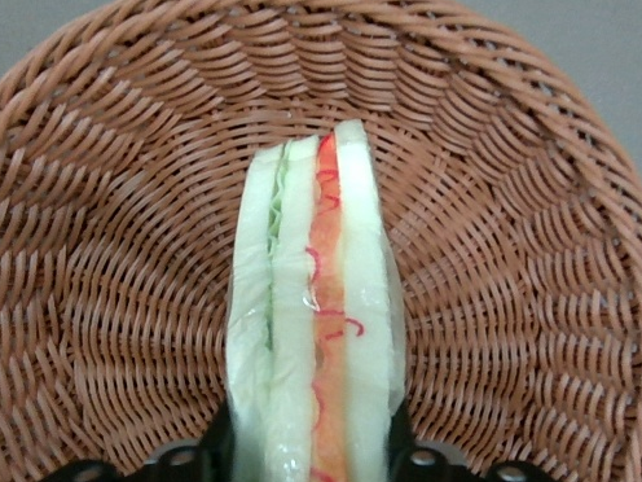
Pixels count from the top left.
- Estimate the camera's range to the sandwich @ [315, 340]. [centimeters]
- About 14.3 centimeters from the camera.
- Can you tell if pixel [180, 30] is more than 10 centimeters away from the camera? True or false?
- True.
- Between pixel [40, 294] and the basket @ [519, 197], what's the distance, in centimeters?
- About 21.2 centimeters apart.
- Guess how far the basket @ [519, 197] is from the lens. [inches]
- It's about 8.1 inches away.
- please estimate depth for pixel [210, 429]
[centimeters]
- About 13.4 centimeters.
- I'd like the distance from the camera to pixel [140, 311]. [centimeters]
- Looks like 23.3 centimeters.
